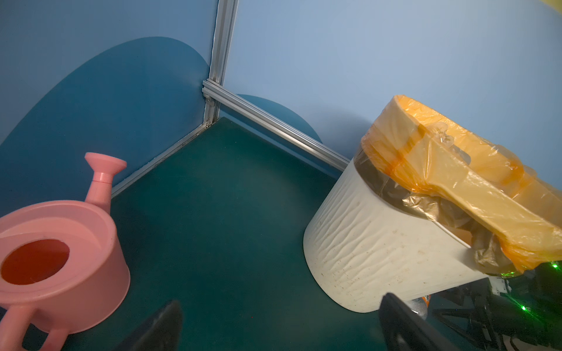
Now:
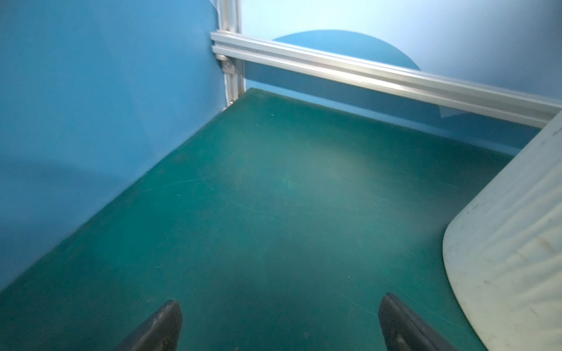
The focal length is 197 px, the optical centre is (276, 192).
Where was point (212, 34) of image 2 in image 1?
[204, 82]
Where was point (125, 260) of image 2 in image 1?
[152, 212]
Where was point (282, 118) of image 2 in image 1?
[241, 144]
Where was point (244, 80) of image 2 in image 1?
[219, 110]
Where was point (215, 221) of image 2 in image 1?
[199, 200]
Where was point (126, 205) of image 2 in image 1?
[147, 184]
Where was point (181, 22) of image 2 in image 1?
[187, 78]
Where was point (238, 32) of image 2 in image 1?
[220, 83]
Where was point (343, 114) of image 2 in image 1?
[278, 149]
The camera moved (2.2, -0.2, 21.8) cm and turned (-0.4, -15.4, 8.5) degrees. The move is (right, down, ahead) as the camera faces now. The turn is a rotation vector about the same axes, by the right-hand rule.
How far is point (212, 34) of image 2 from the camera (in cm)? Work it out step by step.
Same point in image 1: (204, 82)
Lens distortion: small, but non-square pixels can throw off triangulation
Depth: about 33.3 cm
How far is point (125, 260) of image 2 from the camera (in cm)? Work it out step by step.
Same point in image 1: (152, 212)
Lens distortion: small
Corrected for the turn = (152, 212) rotated by (0.4, 15.4, -8.5) degrees = (220, 221)
Parallax in x = 220 - 125 = 95 px
Pixels from centre = 220 - 276 = -56 px
Depth = (focal length * move right - pixels from centre * move ahead) / parallax = (197 * 2.2 - (-56) * 21.8) / 95 = (433.4 - (-1220.8)) / 95 = 1654.2 / 95 = 17.4 cm
